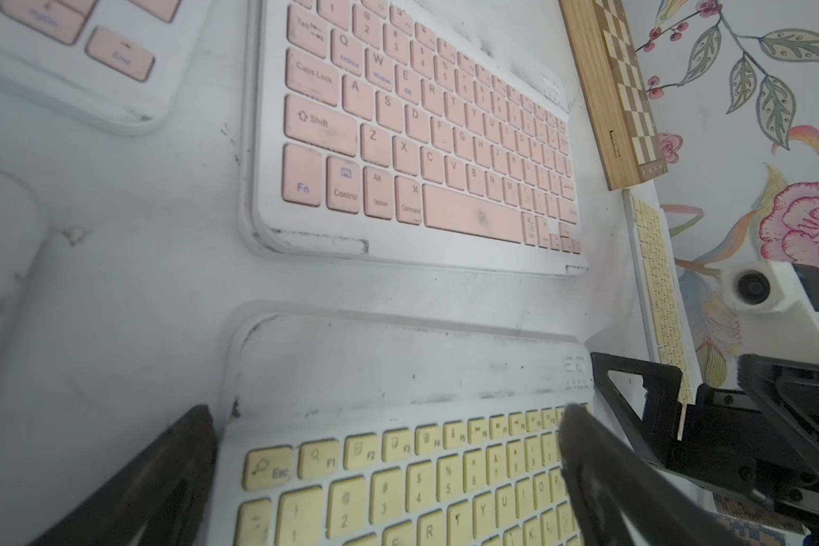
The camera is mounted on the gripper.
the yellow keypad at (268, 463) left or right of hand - left
